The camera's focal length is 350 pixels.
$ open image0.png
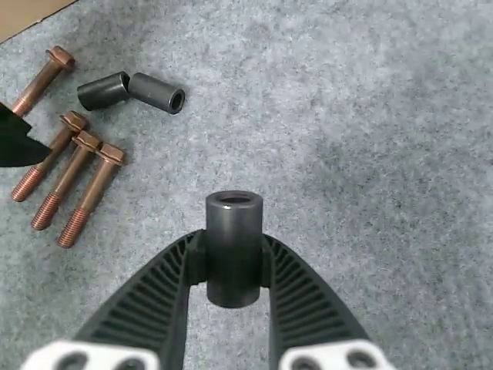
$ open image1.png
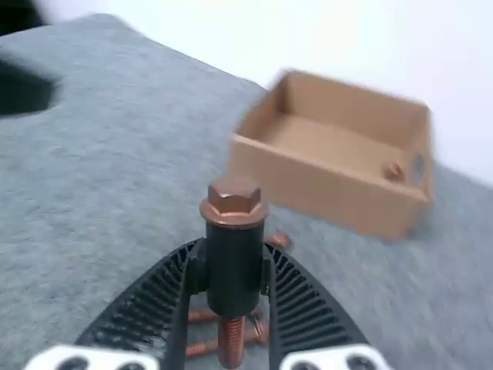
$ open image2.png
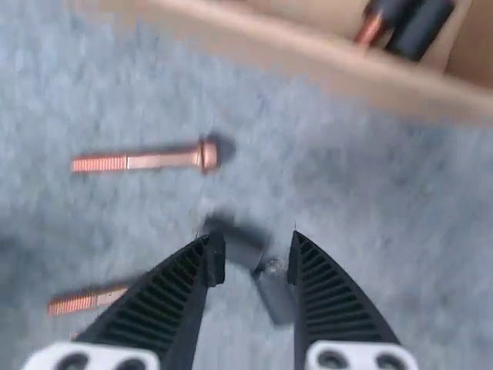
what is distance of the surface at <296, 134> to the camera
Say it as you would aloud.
one hundred eighty-four millimetres
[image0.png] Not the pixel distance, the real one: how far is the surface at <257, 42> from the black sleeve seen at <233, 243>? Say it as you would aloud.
one hundred seventy millimetres
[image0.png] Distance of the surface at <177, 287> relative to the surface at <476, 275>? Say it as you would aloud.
one hundred seventy-one millimetres
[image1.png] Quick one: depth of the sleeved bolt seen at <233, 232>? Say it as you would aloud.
one hundred seven millimetres
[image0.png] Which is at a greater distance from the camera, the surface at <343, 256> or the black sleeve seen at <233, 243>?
the surface at <343, 256>
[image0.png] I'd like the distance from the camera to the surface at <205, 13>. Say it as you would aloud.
two hundred fifty millimetres
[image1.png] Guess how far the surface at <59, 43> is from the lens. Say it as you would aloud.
five hundred seventy millimetres
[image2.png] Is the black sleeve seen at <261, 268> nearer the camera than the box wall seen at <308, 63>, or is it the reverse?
the box wall
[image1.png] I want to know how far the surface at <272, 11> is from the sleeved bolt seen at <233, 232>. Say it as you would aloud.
four hundred fifty-seven millimetres
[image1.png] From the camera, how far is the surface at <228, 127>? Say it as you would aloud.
four hundred fifty-six millimetres
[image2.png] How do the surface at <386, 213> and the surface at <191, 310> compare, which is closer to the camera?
the surface at <191, 310>
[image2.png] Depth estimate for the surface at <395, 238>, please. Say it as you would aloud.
one hundred ninety-five millimetres
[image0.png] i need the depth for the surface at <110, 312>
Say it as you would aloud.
eighty-six millimetres
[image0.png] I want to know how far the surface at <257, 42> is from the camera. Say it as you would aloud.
two hundred thirty-eight millimetres
